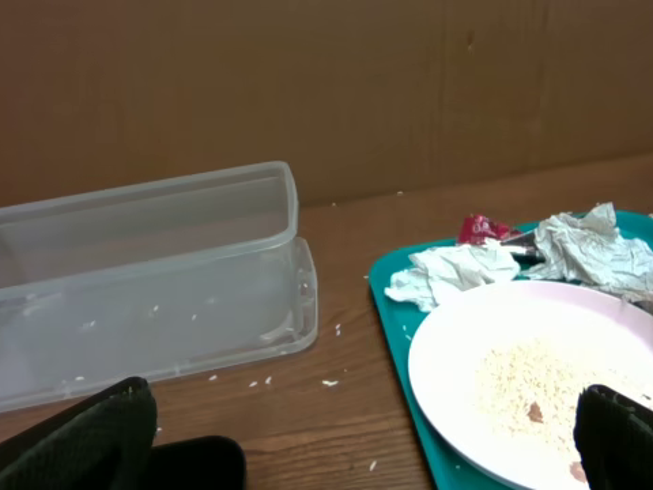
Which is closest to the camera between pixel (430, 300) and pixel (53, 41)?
Pixel (430, 300).
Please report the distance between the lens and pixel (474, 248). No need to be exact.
About 39cm.
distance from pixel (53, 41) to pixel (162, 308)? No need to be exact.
About 38cm.
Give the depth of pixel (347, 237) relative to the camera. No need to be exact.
About 53cm.
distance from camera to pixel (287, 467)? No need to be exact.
About 28cm.
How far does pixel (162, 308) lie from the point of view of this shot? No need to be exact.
About 34cm.
